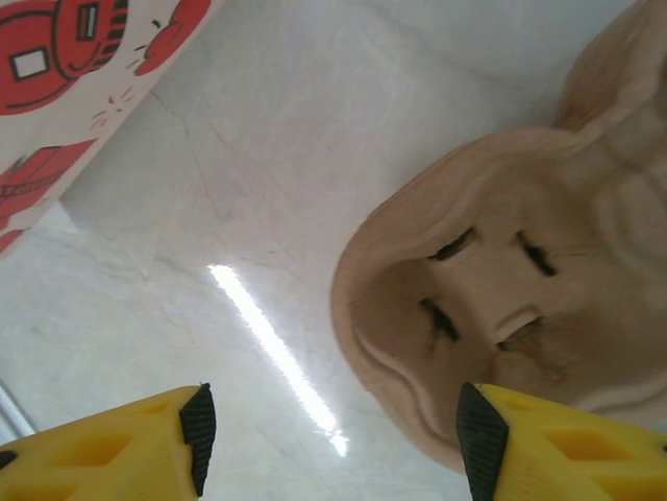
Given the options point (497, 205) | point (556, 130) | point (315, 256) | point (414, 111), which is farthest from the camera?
point (315, 256)

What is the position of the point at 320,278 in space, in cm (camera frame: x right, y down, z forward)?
(-0.5, 1.5, 23.9)

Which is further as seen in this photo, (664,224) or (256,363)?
(256,363)

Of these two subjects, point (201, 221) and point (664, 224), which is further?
point (201, 221)

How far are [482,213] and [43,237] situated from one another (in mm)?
275

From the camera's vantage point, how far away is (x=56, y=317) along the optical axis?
0.923 feet

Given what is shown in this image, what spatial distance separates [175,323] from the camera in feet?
0.86

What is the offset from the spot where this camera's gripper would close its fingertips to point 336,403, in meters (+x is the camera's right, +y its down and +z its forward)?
(0.003, 0.058, 0.159)

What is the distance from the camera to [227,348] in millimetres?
259

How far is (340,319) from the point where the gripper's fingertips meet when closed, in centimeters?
4.6

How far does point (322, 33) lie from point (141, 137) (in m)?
0.12

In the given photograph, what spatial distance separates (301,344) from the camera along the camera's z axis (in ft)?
0.82

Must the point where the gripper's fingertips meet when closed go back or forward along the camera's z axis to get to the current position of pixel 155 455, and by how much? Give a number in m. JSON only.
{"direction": "back", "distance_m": 0.027}

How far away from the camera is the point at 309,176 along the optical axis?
0.756ft

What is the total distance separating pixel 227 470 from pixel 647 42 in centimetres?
30.6

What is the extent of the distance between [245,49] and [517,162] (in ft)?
0.54

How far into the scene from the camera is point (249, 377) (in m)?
0.26

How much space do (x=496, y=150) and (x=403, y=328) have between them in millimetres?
72

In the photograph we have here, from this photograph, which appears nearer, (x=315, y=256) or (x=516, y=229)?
(x=516, y=229)

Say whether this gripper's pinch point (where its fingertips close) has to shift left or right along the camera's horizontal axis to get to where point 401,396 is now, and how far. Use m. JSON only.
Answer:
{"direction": "right", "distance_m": 0.023}

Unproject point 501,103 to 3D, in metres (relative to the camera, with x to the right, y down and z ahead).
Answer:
(0.087, -0.074, 0.205)

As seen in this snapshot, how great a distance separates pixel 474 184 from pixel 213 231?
166 mm

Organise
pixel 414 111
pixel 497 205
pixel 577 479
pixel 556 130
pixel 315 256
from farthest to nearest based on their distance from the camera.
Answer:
pixel 315 256, pixel 414 111, pixel 497 205, pixel 556 130, pixel 577 479

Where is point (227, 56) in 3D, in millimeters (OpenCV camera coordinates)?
(-56, -109, 227)

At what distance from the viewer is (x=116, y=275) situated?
0.27 metres

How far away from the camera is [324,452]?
0.26m

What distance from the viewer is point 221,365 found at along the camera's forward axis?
0.862ft
